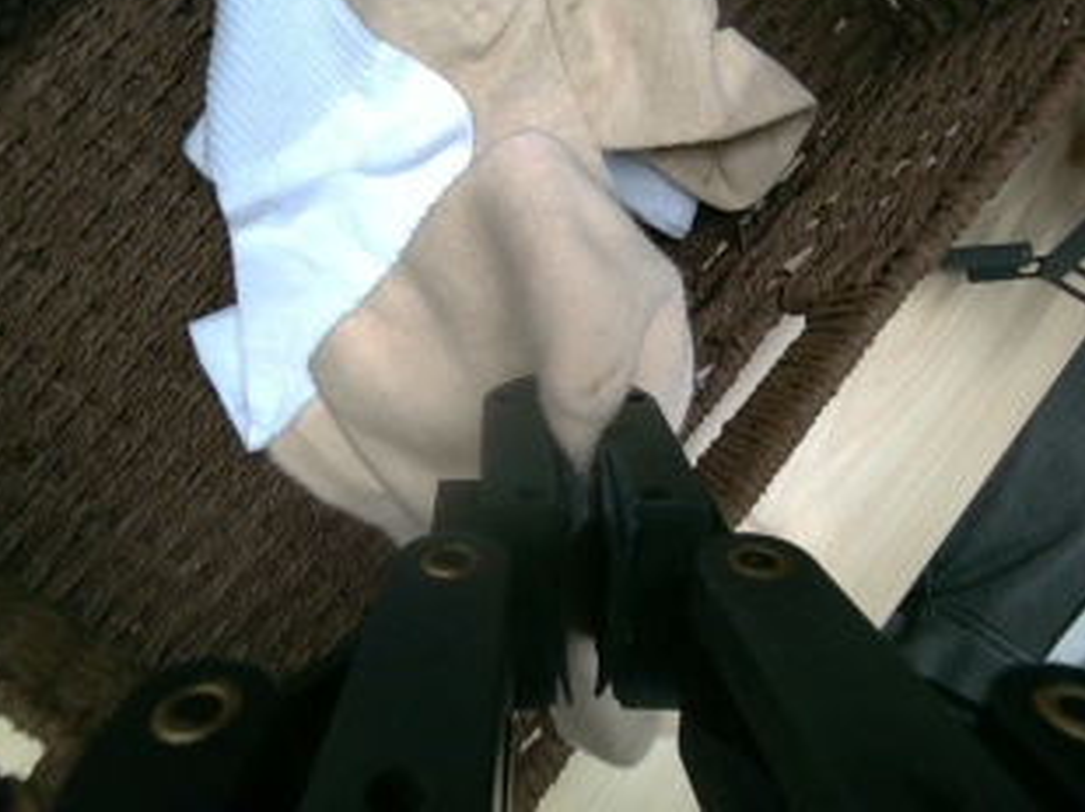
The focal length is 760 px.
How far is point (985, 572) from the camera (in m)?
0.459
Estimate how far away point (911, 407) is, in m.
0.329
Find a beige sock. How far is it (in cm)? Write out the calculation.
Position in the image: (687, 99)
Opposite edges: (594, 133), (716, 28)
Size in the image = sqrt((716 - 594)^2 + (133 - 28)^2) = 161 px
True size: about 5.3 cm
Distance from the camera = focal length * true size / size in the image = 760 * 5.3 / 161 = 25.0 cm
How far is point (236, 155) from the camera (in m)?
0.240
